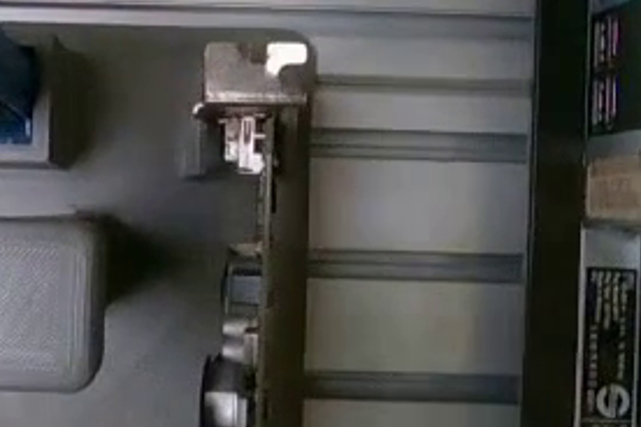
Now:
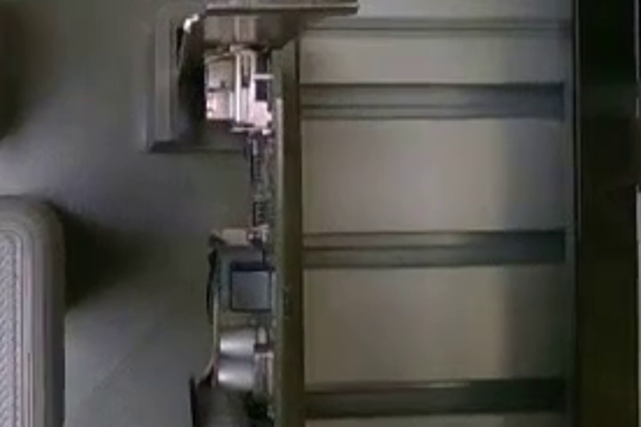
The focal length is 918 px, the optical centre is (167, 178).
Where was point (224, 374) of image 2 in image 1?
[226, 350]
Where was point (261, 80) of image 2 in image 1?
[258, 138]
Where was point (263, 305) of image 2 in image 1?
[255, 300]
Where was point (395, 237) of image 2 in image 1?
[385, 255]
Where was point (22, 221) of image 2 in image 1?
[84, 235]
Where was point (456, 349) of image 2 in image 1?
[431, 348]
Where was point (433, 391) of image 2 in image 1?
[410, 381]
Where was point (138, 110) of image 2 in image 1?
[180, 147]
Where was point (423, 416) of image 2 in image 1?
[402, 401]
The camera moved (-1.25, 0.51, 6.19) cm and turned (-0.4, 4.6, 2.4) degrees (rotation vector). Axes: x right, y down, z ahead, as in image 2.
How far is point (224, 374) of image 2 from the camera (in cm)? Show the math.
Match in image 1: (226, 350)
Lens distortion: small
Without the rotation = (226, 350) rotated by (0.4, -4.6, -2.4) degrees = (159, 342)
Disparity in x = 159 − 224 = -65 px
Pixels from centre = 159 − 167 = -8 px
Depth = (focal length × move right − pixels from centre × move ahead) / disparity = (918 × (-1.25) − (-8) × 6.19) / (-65) = (-1147.5 − (-49.52)) / (-65) = -1097.98 / (-65) = 16.9 cm
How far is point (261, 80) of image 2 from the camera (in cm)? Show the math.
Match in image 1: (258, 138)
Lens distortion: small
Without the rotation = (258, 138) rotated by (0.4, -4.6, -2.4) degrees = (182, 130)
Disparity in x = 182 − 261 = -79 px
Pixels from centre = 182 − 167 = 15 px
Depth = (focal length × move right − pixels from centre × move ahead) / disparity = (918 × (-1.25) − 15 × 6.19) / (-79) = (-1147.5 − 92.85) / (-79) = -1240.35 / (-79) = 15.7 cm
